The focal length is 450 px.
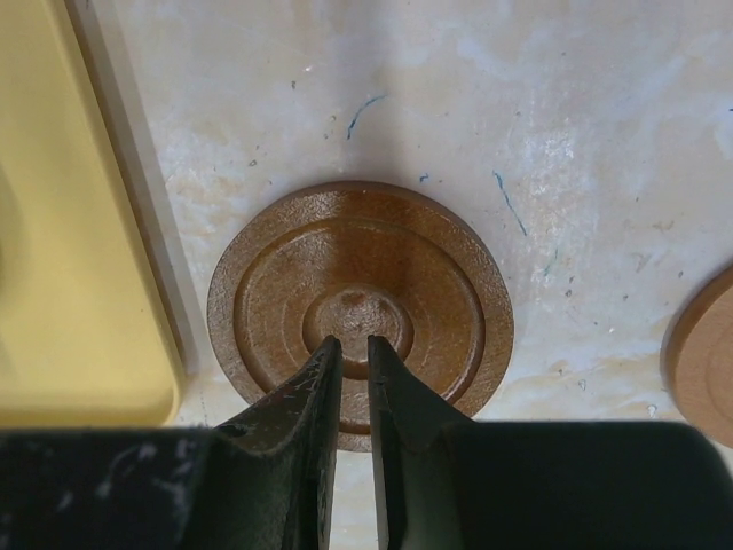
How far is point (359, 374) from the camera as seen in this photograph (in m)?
0.17

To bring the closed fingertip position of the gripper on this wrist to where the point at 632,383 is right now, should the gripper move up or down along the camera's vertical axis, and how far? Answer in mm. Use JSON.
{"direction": "down", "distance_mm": 20}

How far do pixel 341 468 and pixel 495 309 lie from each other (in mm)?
110

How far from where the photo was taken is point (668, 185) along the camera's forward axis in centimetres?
13.7

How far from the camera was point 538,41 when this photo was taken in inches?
4.90

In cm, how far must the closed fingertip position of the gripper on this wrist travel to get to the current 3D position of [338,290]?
1.9

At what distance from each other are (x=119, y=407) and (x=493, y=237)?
0.18 m

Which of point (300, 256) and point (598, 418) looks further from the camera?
point (598, 418)

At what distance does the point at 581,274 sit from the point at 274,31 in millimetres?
125

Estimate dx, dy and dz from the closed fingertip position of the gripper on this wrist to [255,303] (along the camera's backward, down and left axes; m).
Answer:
(-0.014, -0.011, 0.036)

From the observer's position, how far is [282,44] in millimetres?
132

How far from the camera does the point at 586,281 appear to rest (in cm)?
15.3

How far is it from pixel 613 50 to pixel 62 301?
0.700 feet

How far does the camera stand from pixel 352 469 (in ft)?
0.68

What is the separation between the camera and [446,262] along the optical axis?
147 millimetres

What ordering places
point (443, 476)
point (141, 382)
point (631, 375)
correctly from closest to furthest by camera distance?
point (443, 476), point (631, 375), point (141, 382)

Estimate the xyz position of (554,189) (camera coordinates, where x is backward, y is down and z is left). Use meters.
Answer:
(-0.141, -0.028, -0.060)

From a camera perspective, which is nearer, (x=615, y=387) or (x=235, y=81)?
(x=235, y=81)

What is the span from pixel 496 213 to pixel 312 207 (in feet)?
0.20

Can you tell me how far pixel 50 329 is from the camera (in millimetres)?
188

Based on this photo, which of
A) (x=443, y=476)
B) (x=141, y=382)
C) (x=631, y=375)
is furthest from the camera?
(x=141, y=382)

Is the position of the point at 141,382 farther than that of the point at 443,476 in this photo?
Yes

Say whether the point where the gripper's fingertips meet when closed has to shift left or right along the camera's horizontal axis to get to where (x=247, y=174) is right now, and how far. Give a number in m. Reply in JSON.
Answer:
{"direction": "left", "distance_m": 0.036}

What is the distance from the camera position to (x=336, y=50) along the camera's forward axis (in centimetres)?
13.1

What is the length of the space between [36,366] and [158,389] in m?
0.06

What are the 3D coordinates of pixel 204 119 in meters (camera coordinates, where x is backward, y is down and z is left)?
(-0.145, -0.052, 0.052)

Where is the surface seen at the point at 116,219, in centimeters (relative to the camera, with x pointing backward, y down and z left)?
(-15.9, -2.1, 8.9)
